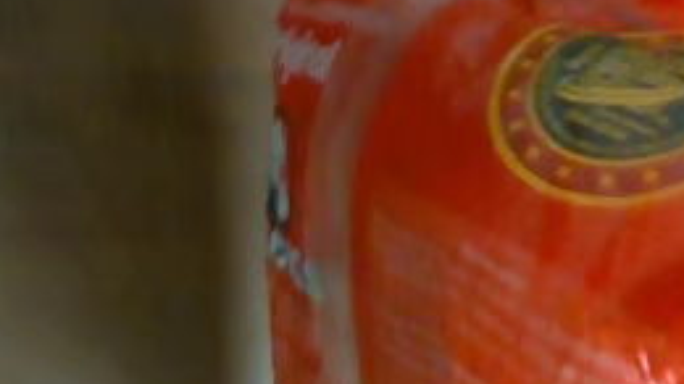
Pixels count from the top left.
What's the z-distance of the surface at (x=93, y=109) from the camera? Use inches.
around 6.7 in
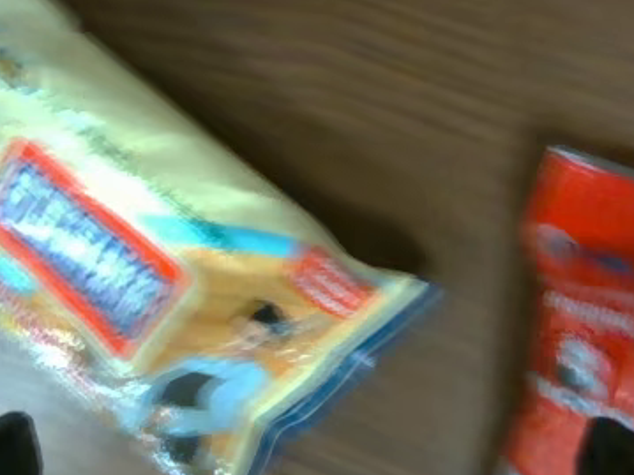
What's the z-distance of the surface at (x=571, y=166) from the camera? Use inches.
around 7.0 in
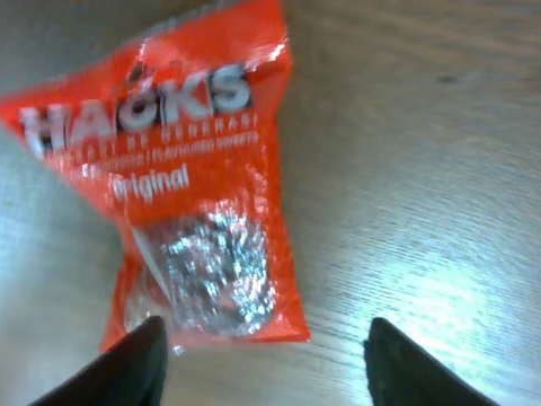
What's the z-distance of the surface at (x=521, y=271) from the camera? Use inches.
around 7.2 in
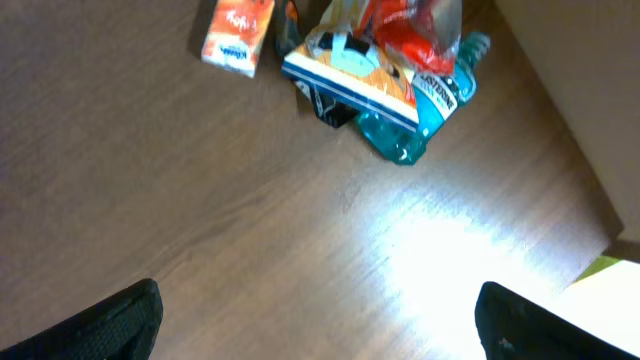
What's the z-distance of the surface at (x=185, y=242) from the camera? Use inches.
around 13.4 in
